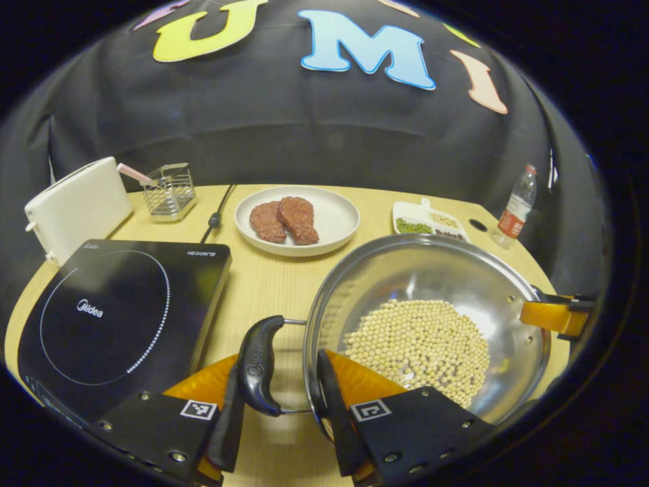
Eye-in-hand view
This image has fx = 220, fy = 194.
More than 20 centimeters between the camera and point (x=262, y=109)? yep
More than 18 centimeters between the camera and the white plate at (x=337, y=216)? yep
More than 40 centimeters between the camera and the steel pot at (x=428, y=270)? nope
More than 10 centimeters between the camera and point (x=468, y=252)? yep
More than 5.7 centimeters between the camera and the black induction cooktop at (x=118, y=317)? yep
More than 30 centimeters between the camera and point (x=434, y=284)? nope
